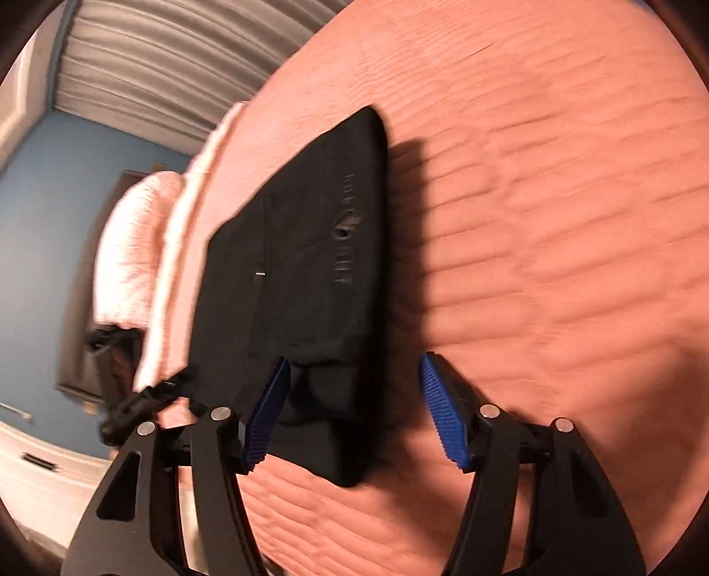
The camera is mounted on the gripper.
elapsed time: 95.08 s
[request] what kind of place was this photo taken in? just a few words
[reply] a bedroom
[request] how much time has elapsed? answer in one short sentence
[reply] 95.08 s have elapsed.
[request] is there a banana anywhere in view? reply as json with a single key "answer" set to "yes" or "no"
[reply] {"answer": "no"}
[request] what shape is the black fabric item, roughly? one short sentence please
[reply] it's roughly rectangular.
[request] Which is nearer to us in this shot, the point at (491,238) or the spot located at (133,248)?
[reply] point at (491,238)
